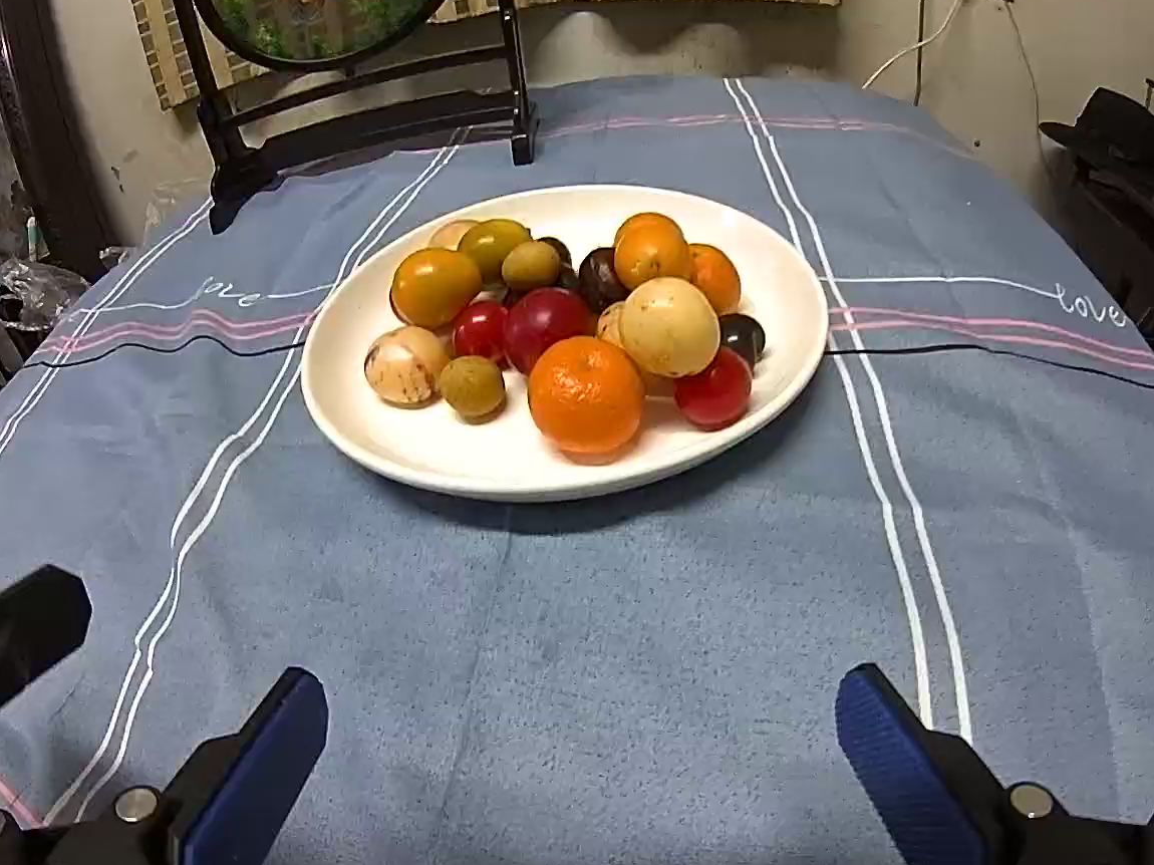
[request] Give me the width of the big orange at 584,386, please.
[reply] About 4.4 cm
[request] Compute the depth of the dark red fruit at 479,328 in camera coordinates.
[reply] About 27.4 cm
